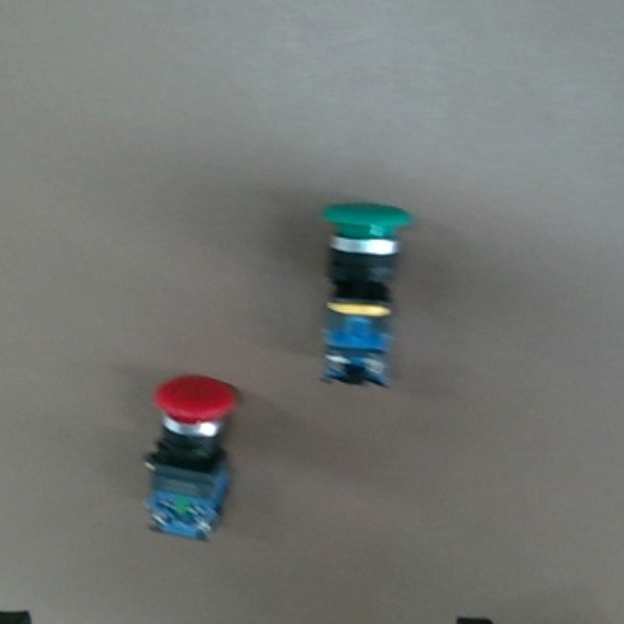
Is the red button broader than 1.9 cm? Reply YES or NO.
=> YES
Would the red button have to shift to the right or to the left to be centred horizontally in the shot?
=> right
